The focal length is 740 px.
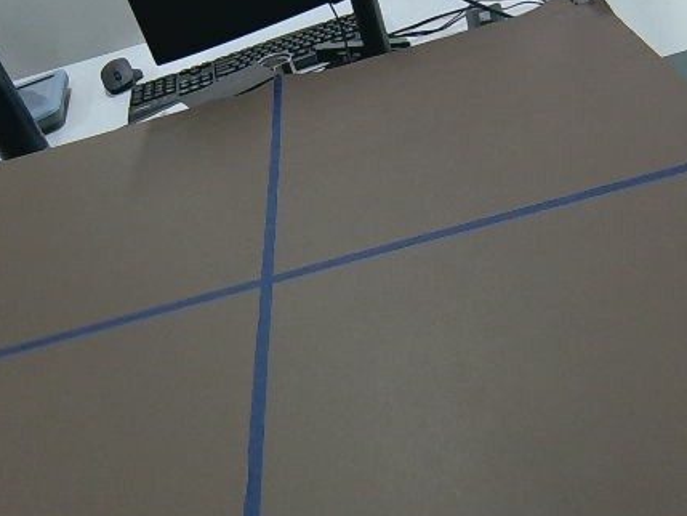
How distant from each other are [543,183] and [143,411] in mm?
356

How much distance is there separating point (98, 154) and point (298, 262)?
16.06 inches

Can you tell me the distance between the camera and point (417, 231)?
600mm

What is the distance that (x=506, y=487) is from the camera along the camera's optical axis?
391mm

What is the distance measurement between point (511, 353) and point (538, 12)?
0.568 m

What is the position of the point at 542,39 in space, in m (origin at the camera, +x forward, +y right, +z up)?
(0.822, 0.224, 0.247)

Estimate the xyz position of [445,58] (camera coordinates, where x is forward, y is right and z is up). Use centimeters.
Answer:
(85.4, 11.9, 23.1)

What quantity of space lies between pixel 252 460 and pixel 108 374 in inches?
6.63

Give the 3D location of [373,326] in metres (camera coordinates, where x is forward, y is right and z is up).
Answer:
(0.526, 0.022, -0.049)

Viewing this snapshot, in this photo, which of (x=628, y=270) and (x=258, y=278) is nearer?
(x=628, y=270)

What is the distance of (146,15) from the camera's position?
0.976 meters

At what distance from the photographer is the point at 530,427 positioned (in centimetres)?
41.7

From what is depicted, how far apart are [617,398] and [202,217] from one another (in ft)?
1.440

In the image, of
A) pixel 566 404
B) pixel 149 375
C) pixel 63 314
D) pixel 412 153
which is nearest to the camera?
pixel 566 404

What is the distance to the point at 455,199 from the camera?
0.621 metres

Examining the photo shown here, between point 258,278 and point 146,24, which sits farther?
point 146,24

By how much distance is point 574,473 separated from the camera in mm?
385

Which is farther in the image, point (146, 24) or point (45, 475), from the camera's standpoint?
point (146, 24)

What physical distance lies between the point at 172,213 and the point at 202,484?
13.70 inches

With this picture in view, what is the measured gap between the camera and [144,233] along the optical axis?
725 millimetres

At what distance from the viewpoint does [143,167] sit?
33.27 inches

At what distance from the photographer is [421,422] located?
0.444m

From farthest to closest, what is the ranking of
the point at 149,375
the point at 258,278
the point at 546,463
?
the point at 258,278 > the point at 149,375 > the point at 546,463
